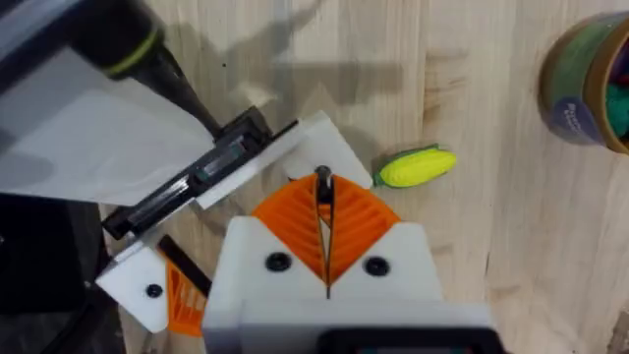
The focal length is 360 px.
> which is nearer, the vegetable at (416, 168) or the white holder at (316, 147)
white holder
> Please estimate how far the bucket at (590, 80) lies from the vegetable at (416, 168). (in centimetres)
16.8
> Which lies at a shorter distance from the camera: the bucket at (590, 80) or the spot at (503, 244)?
bucket at (590, 80)
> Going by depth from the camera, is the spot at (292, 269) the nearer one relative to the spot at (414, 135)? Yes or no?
yes
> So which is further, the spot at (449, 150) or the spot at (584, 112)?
spot at (449, 150)
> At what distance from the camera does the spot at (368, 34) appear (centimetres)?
37.0
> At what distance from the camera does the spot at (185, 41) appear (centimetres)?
36.1
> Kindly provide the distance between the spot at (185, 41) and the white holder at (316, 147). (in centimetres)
23.4
